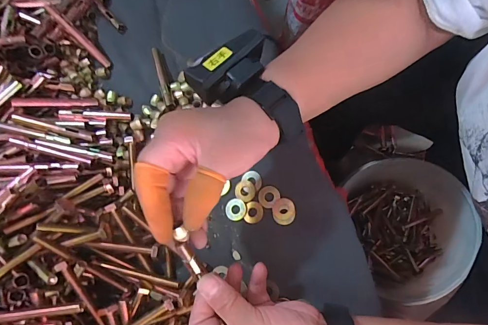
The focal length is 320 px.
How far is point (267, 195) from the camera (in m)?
0.351
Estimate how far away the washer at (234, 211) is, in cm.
35.8
